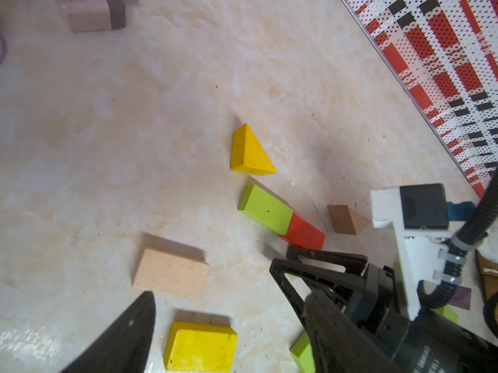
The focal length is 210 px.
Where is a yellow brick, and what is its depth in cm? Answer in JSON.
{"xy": [201, 346], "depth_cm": 18.2}
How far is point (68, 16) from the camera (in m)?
0.15
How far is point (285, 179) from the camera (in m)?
0.26
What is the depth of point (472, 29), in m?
0.36
